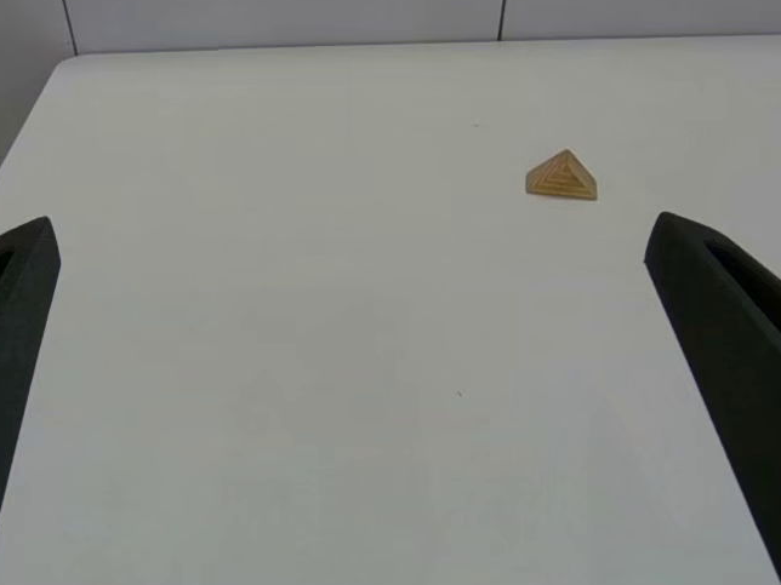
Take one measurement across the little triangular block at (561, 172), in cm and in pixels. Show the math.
True size ≈ 4.1 cm
Edge pixels: (531, 169), (592, 176)
Size in the image = sqrt((592 - 531)^2 + (176 - 169)^2) = 61 px
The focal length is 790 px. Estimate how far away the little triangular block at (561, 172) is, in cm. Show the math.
Distance = focal length * true size / size in the image = 790 * 4.1 / 61 = 53.1 cm
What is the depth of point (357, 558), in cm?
34.2
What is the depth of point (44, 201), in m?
0.55
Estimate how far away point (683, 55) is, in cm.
69.9
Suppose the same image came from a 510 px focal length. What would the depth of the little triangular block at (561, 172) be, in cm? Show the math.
Distance = focal length * true size / size in the image = 510 * 4.1 / 61 = 34.3 cm
